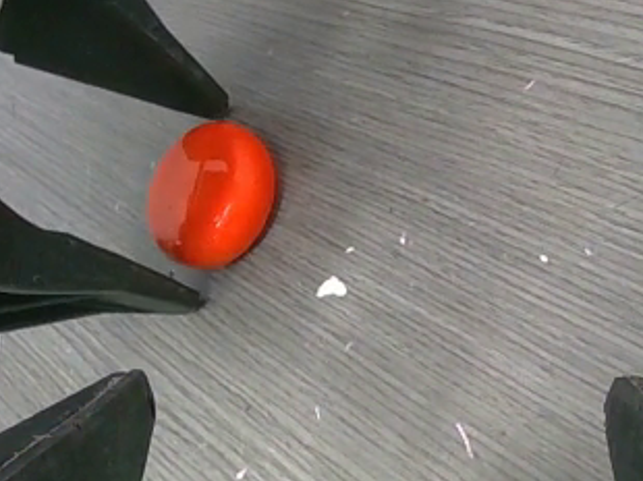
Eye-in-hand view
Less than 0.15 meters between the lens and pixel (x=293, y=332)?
no

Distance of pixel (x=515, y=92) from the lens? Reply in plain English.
Along the camera's viewing axis, pixel (x=515, y=92) is 0.227 meters out.

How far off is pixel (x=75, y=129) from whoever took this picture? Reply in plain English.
The distance from the camera to pixel (x=75, y=129) is 0.358 meters.

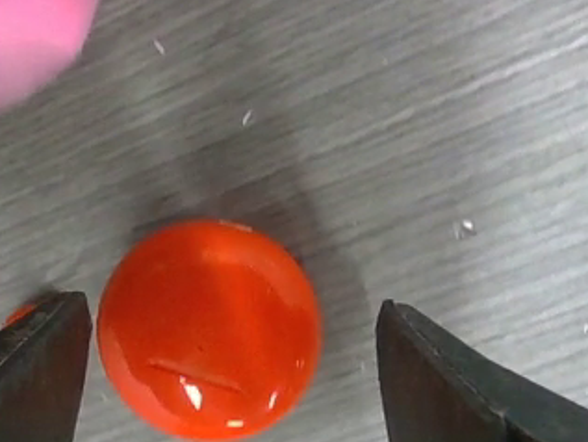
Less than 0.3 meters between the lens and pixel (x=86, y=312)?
yes

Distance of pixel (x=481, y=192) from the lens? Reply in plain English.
Along the camera's viewing axis, pixel (x=481, y=192) is 0.161 meters out.

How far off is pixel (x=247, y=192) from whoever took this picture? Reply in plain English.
The distance from the camera to pixel (x=247, y=192) is 0.164 meters.

